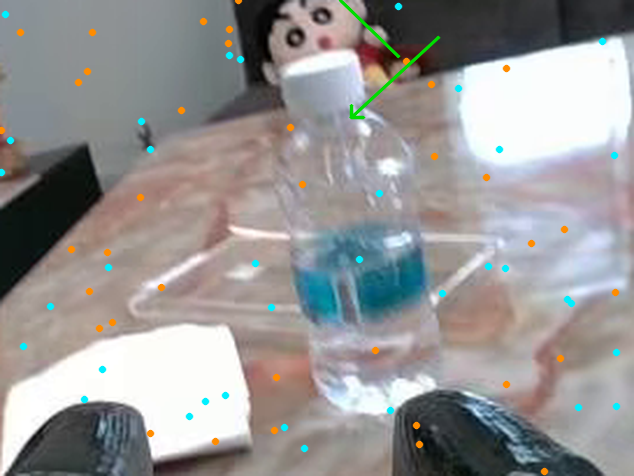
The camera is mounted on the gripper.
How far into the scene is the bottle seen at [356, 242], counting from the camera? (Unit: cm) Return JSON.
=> {"result_cm": 36.1}
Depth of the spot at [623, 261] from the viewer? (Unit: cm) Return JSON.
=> {"result_cm": 49.0}
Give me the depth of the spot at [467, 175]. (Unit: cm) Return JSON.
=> {"result_cm": 69.5}
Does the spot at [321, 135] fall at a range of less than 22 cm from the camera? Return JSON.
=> {"result": false}
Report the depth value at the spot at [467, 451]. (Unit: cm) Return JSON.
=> {"result_cm": 8.1}
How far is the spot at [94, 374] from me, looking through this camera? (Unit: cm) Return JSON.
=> {"result_cm": 42.8}
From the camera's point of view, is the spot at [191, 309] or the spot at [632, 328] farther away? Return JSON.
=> {"result": "spot at [191, 309]"}
